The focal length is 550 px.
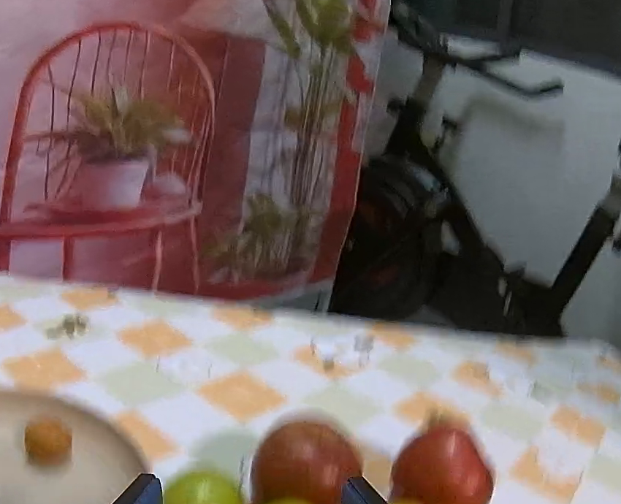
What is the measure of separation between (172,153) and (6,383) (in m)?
0.710

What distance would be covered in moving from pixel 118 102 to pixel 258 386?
0.653 m

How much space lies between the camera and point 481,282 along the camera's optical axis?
134.9cm

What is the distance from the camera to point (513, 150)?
1.555 metres

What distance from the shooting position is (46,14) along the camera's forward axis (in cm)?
72.5

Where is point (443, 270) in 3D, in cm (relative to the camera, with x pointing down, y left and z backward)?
(4.3, -36.4, -147.9)

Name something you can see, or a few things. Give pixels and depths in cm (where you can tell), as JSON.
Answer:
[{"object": "exercise bike", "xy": [481, 273]}, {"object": "brown kiwi-like fruit", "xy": [48, 442], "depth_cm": 27.7}]

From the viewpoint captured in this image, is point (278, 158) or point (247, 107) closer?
point (247, 107)

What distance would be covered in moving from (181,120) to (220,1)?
251mm

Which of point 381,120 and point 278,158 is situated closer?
point 278,158

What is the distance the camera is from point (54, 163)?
827 mm

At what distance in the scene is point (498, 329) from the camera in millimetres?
1317

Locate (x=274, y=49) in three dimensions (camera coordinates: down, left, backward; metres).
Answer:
(-0.436, 0.067, -1.111)

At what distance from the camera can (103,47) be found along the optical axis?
82.4cm

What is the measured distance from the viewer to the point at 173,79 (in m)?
0.954

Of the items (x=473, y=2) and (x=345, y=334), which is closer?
(x=345, y=334)

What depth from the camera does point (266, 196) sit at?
4.062 ft

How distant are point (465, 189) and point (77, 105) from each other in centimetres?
120.5
